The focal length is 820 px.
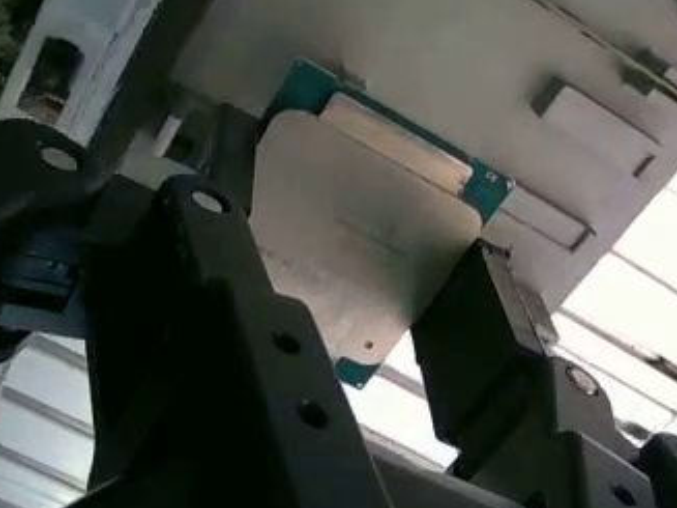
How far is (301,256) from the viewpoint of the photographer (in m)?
0.144

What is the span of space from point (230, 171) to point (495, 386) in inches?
2.07

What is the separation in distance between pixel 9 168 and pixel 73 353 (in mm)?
337

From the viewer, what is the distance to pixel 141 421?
94 mm

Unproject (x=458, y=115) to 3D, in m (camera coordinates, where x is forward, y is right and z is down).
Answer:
(0.355, 0.051, -0.060)

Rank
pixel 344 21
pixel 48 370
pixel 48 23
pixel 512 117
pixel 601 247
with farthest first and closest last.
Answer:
pixel 48 370, pixel 601 247, pixel 512 117, pixel 344 21, pixel 48 23

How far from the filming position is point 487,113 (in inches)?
13.98

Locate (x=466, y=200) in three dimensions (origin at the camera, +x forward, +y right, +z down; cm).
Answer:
(14.5, 2.2, -0.9)

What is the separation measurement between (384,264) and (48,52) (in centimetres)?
9.1

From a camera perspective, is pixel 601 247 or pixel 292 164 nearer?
pixel 292 164

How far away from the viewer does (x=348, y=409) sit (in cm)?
8.1

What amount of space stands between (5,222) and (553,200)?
0.316 m

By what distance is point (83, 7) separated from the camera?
0.564 feet

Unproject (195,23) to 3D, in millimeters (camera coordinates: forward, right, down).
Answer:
(331, -58, -94)

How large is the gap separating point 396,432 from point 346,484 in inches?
14.99

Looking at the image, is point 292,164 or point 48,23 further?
point 48,23

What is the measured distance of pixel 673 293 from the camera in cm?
41.0

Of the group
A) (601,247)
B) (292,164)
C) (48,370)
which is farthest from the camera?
(48,370)

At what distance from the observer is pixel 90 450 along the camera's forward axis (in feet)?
1.458

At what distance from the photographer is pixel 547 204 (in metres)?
0.369

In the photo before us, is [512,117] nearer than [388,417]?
Yes

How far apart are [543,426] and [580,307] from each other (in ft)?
1.036

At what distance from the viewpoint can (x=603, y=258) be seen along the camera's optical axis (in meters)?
0.398
